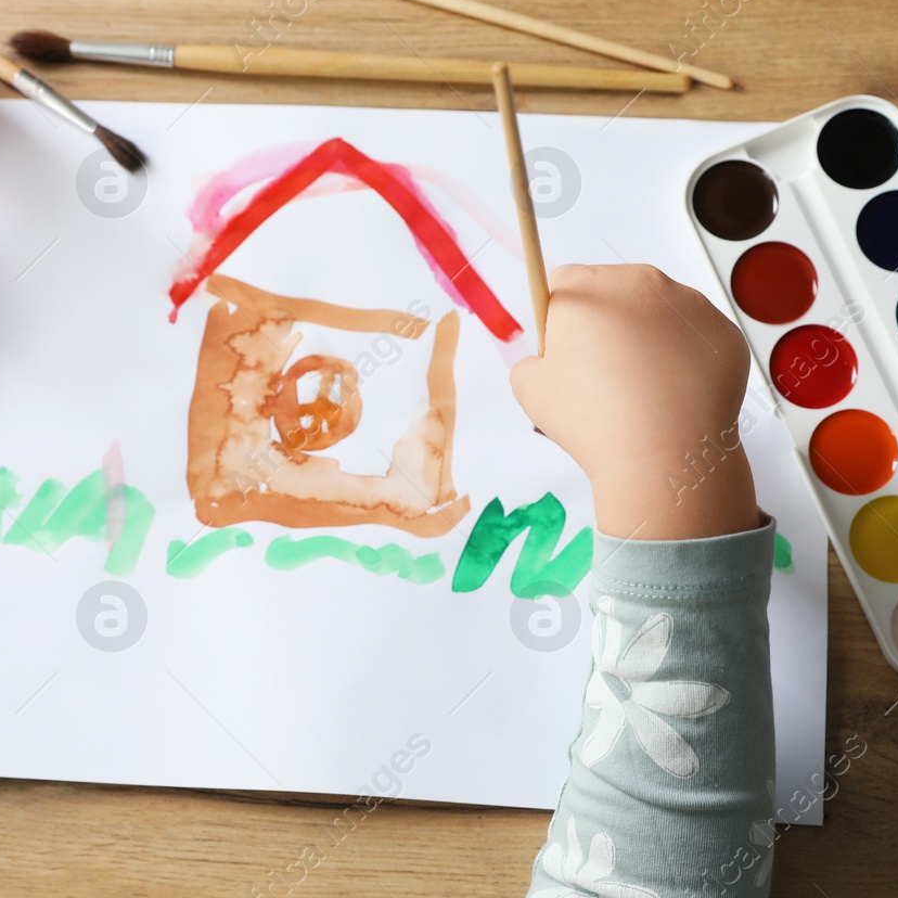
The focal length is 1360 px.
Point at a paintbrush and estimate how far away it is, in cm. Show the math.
Pixel: (334, 62)
Endpoints: (11, 47), (688, 82)
Size in pixels = sqrt((688 - 11)**2 + (82 - 47)**2) = 678 px
Real size ~ 20.5 cm
Distance = focal length * real size / size in pixels = 1360 * 20.5 / 678 = 41.1 cm
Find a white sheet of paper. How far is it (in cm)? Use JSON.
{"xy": [248, 614], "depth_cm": 38.9}
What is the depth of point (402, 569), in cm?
38.9
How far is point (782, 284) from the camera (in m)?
0.401
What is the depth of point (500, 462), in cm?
39.5
